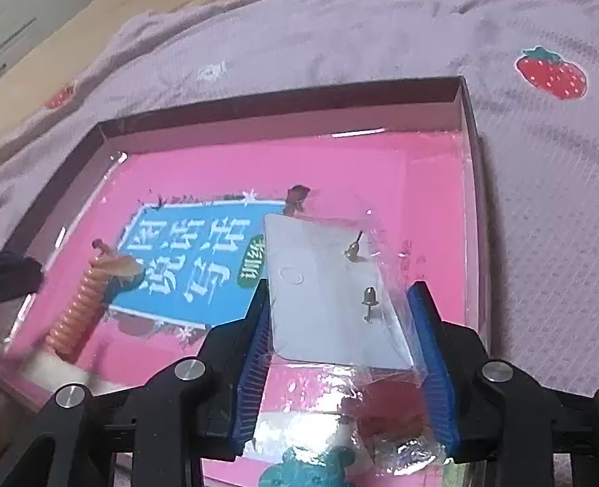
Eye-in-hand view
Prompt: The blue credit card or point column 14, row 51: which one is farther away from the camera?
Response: Not in view.

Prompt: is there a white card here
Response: Yes.

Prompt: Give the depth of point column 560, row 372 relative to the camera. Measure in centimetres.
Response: 13.1

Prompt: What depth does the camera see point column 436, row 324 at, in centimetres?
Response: 9.5

